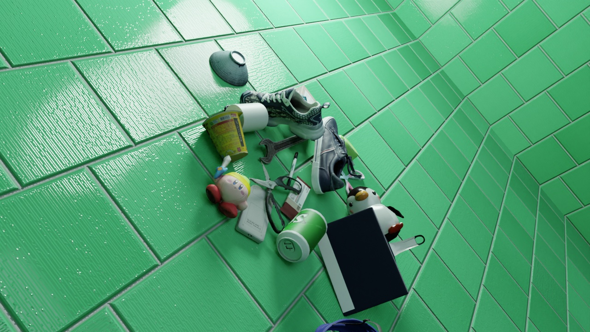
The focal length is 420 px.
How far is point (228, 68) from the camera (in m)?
1.270
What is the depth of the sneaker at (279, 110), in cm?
122.1
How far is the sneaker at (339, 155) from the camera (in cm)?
130.0
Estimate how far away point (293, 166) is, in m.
1.234
